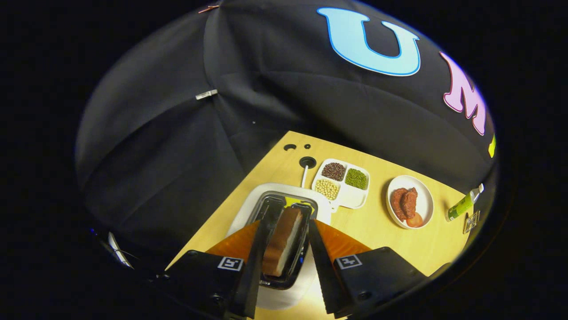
Seen from the camera, the wooden desk near column 377, row 231 lies at a depth of 27.3 centimetres.
The white divided tray near column 350, row 199 is at a depth of 33.4 centimetres.
Checking pixel column 304, row 146 against pixel column 202, row 231, the one with less depth is pixel column 202, row 231.
From pixel column 304, row 146 to pixel column 313, row 138 it is 7.1 centimetres.
From where the picture was taken, pixel column 301, row 73 is about 39.0 centimetres away.
From the camera, pixel column 300, row 124 is more distant than pixel column 244, row 206 by 38.2 centimetres.
